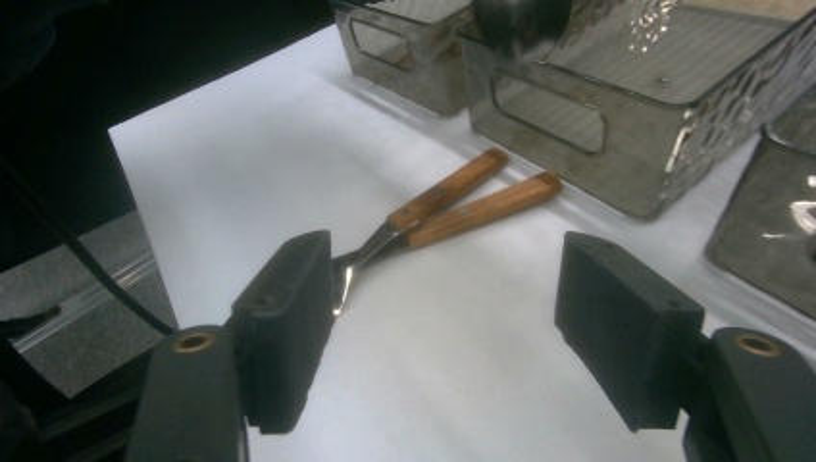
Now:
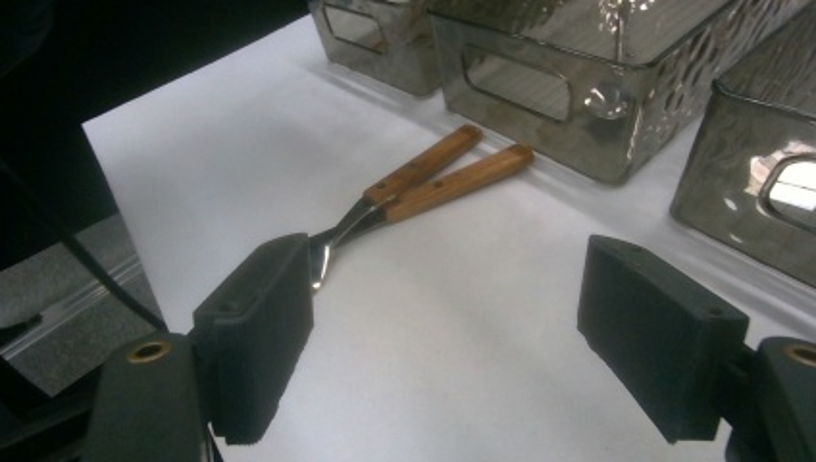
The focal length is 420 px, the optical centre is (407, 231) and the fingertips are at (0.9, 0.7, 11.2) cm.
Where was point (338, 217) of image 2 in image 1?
[360, 240]
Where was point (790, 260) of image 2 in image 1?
out of view
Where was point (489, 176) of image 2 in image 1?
[515, 204]
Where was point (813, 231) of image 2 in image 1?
out of view
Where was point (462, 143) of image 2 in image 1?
[488, 168]
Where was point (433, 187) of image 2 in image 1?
[458, 214]
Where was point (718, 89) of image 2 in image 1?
[766, 135]
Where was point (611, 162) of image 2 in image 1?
[643, 196]
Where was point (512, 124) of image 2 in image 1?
[540, 150]
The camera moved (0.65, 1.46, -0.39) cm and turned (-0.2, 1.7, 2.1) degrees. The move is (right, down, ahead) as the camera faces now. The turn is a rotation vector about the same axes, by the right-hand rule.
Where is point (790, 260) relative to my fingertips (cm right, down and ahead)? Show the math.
Match in image 1: out of view, so can't triangulate
Estimated depth ≈ 18.1 cm
Right of the camera ≈ 16.7 cm
Down from the camera ≈ 1.3 cm
From the fingertips = (right, down, depth) - fingertips = (16.7, 1.3, 18.1) - (0.9, 0.7, 11.2) = (15.8, 0.6, 6.9) cm
If I closed now, would that point be between the fingertips? no
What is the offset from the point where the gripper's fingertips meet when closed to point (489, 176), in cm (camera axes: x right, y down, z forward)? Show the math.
Match in image 1: (515, 204)
Lens distortion: small
Corrected for the turn = (515, 204) rotated by (0.2, -1.7, -2.1) degrees = (501, 199)
Parallax in y = 199 - 176 = 23 px
Pixels from centre = 199 - 231 = -32 px
Depth = (focal length · move down - pixels from centre · move ahead) / parallax = (420 · 1.46 - (-32) · (-0.39)) / 23 = (613.2 - 12.48) / 23 = 600.72 / 23 = 26.1 cm
Right of the camera = (x - centre x) · depth / focal length = (489 - 407) · 26.1 / 420 = 5.1 cm
Down from the camera = (y - centre y) · depth / focal length = (176 - 231) · 26.1 / 420 = -3.4 cm
From the fingertips = (right, down, depth) - fingertips = (5.1, -3.4, 26.1) - (0.9, 0.7, 11.2) = (4.2, -4.1, 14.9) cm
If I closed now, would that point be between the fingertips? no
